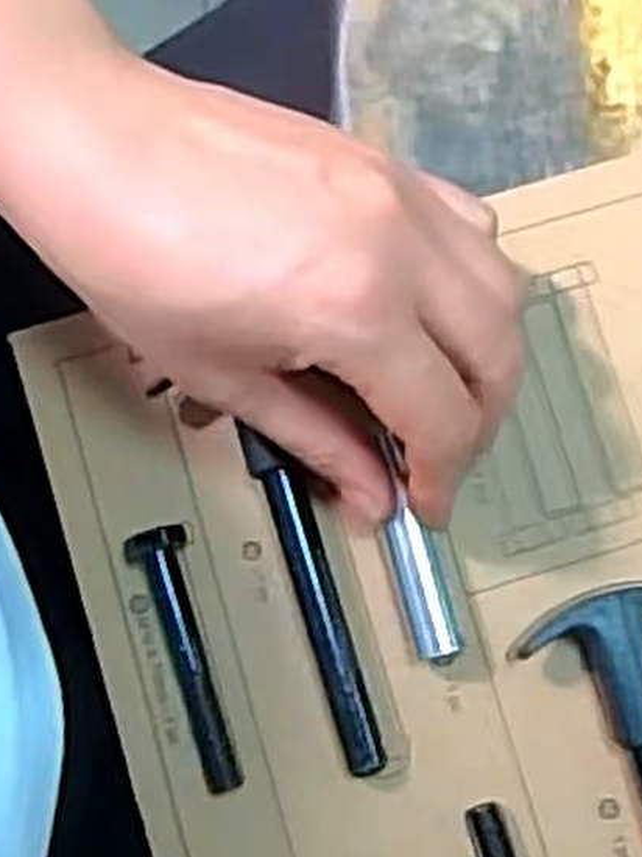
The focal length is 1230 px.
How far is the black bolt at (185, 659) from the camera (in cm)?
34.5
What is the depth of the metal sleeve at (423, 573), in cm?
35.2
